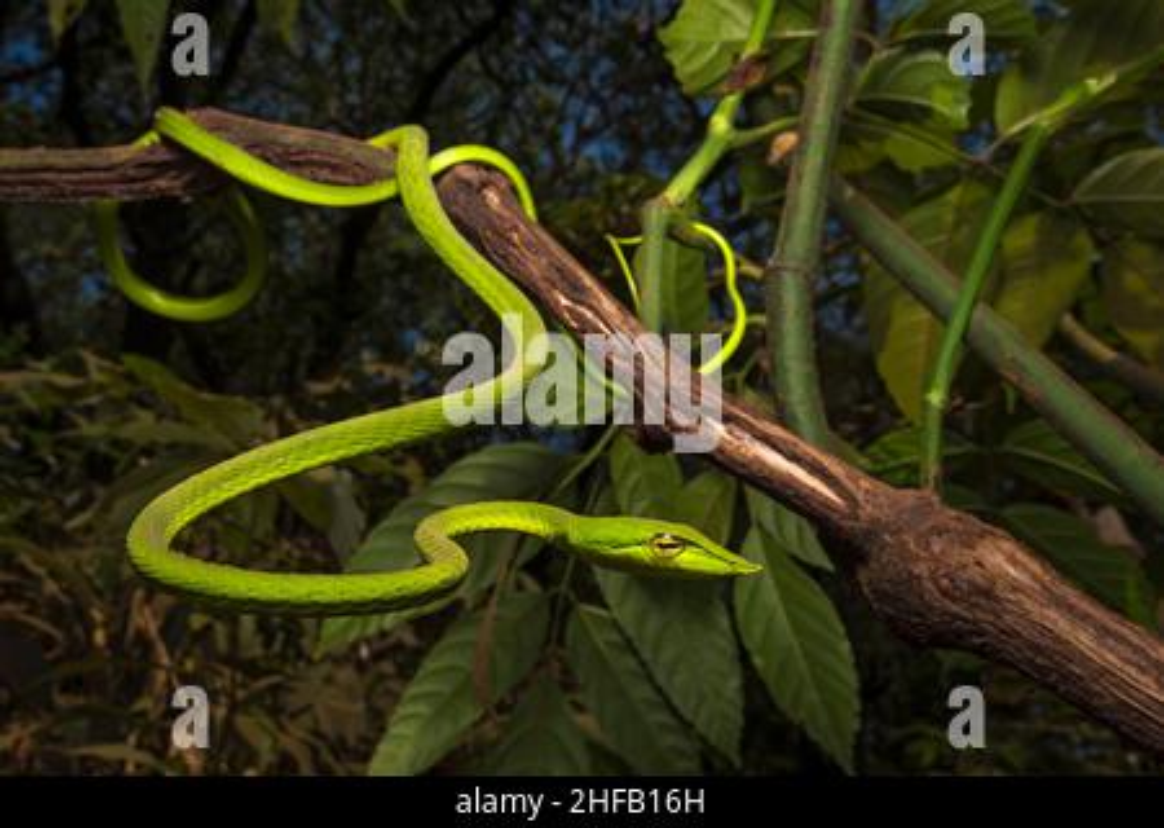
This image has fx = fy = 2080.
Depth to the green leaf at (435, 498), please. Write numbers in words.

Fifty-seven centimetres

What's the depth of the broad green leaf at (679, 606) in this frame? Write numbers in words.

Fifty-eight centimetres

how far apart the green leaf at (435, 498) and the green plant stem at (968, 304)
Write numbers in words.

Seventeen centimetres

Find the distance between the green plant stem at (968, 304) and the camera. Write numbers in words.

Forty-eight centimetres

